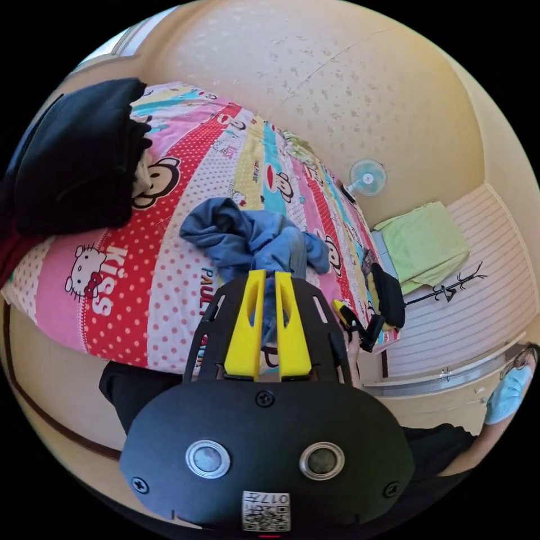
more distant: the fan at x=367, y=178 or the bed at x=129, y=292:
the fan
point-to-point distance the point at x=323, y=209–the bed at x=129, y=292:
78 centimetres
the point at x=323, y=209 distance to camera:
71 centimetres
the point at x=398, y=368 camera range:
153 centimetres
